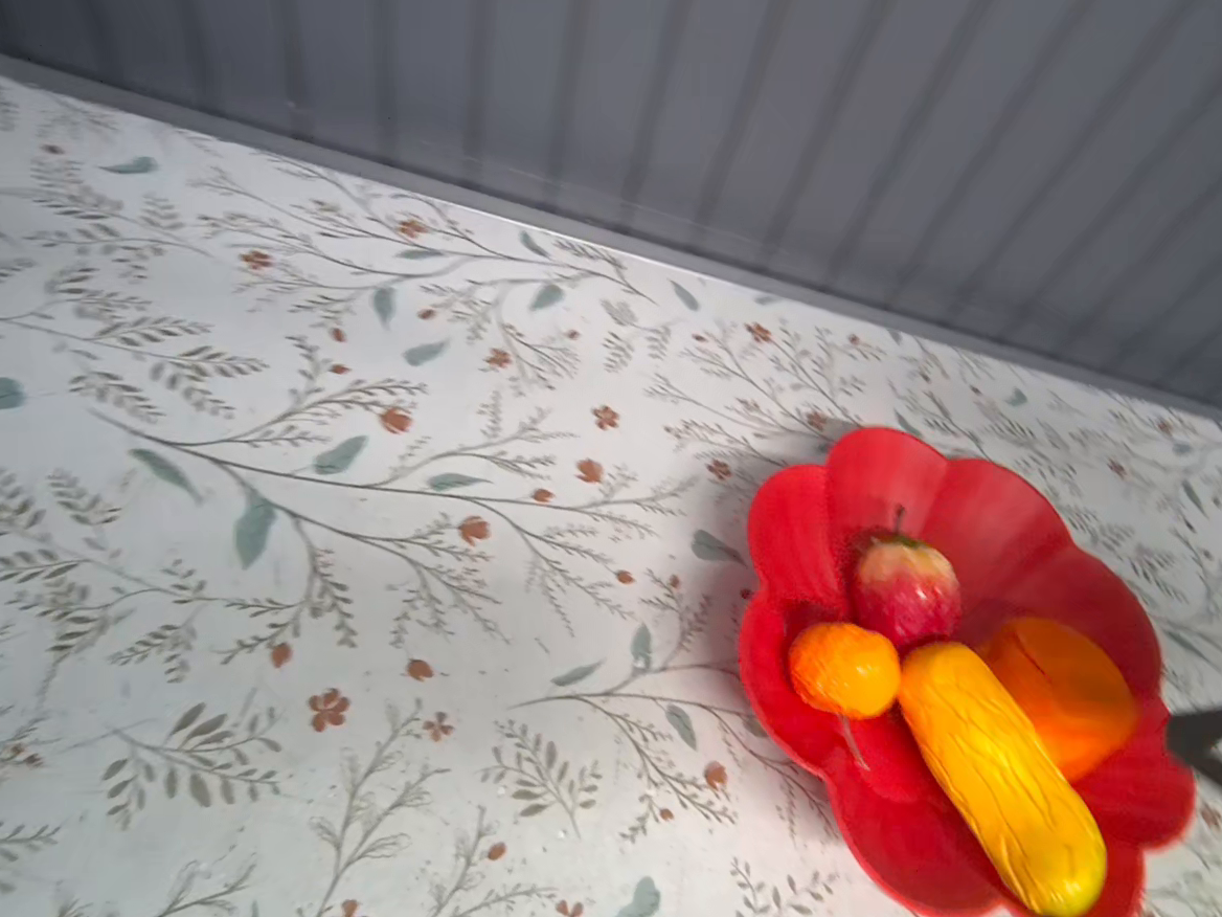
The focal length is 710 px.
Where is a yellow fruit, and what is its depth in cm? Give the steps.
Position in the image: (844, 658)
Opposite edges: (789, 661), (898, 677)
Apparent span = √((898 - 789)² + (677 - 661)²) = 110 px
Physical span ≈ 5.1 cm
Distance from the camera = focal length × physical span / apparent span = 710 × 5.1 / 110 = 32.9 cm
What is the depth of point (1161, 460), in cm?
56.8
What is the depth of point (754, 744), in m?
0.348
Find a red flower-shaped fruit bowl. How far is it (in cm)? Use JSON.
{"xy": [886, 485], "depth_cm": 41.1}
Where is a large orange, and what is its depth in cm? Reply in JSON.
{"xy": [1060, 676], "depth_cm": 33.9}
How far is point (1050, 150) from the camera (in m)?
0.483
